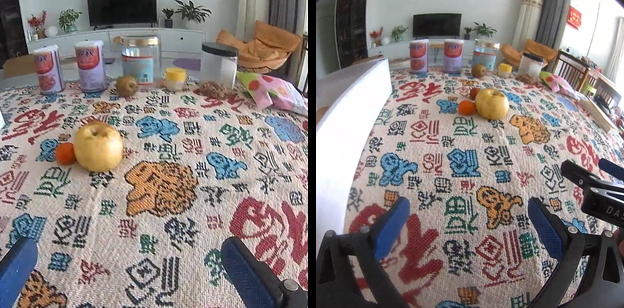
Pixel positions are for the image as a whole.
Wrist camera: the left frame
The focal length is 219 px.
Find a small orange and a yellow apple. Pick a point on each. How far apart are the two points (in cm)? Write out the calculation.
Small orange: at (65, 153), depth ≈ 29.0 cm
Yellow apple: at (99, 146), depth ≈ 25.5 cm
Difference across the image ≈ 5.2 cm
Depth difference = 29.0 - 25.5 = 3.5 cm
Straight-line distance = sqrt(difference across the image^2 + depth difference^2) = sqrt(5.2^2 + 3.5^2) = 6.3 cm
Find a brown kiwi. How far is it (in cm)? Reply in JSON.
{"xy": [126, 85], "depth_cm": 42.5}
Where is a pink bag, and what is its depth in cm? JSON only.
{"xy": [275, 91], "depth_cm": 37.3}
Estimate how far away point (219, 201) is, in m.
0.24
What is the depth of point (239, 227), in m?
0.21
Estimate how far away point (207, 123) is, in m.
0.36
